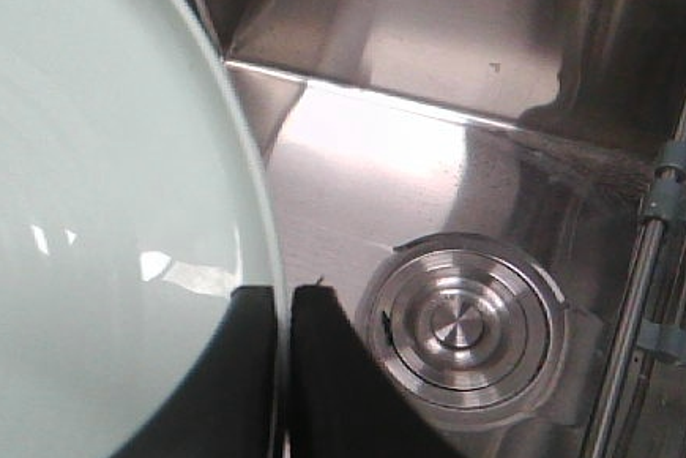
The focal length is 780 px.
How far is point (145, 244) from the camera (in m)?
0.161
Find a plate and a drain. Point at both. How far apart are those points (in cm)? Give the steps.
Plate: at (26, 207), depth ≈ 16.9 cm
Drain: at (461, 315), depth ≈ 51.7 cm
Difference in the image plane ≈ 19.9 cm
Depth difference = 51.7 − 16.9 = 34.8 cm
Straight-line distance = √(difference in the image plane² + depth difference²) = √(19.9² + 34.8²) = 40.1 cm
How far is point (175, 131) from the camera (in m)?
0.161
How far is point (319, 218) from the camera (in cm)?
59.0
